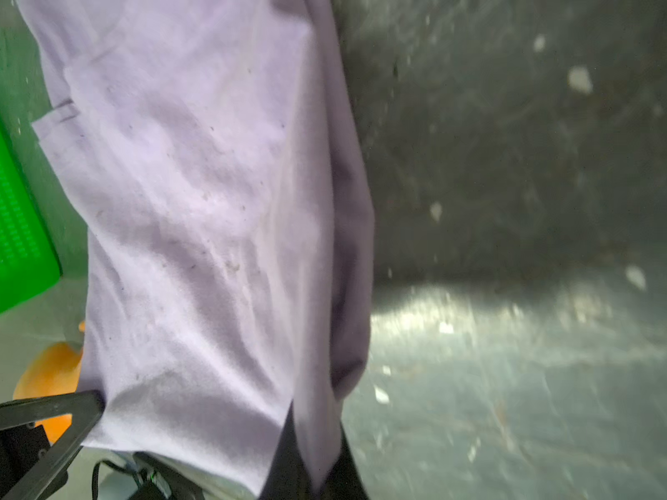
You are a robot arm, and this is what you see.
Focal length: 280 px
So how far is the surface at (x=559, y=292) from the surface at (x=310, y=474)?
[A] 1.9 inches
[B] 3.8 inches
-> B
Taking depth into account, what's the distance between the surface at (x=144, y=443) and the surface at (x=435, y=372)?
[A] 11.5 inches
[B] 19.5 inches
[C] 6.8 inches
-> C
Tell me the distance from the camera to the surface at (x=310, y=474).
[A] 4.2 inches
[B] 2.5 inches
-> B
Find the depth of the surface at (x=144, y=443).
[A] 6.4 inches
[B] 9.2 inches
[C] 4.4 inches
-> A
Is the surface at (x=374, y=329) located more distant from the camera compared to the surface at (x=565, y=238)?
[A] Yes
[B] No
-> A
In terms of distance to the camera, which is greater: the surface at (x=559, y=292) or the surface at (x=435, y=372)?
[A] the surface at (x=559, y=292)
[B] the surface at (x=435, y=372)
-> B
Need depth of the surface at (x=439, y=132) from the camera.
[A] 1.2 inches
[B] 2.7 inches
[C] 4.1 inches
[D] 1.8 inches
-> C
